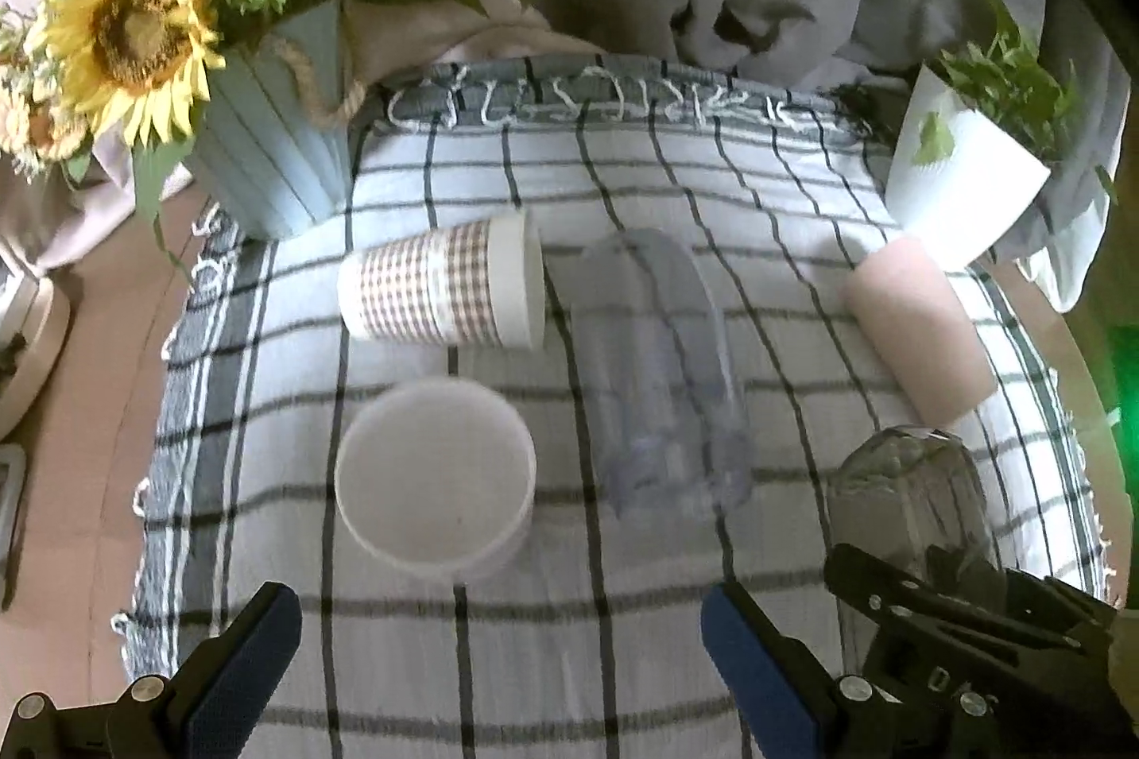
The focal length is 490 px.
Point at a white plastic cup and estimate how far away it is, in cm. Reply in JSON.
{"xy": [437, 465], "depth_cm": 16.7}
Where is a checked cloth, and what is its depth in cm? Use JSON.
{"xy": [521, 756], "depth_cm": 17.1}
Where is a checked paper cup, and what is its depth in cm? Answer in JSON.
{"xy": [455, 286], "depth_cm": 20.2}
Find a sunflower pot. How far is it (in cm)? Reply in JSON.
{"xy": [278, 171], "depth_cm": 25.0}
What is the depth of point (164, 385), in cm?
26.5
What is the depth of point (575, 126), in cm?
33.9
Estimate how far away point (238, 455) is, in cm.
23.3
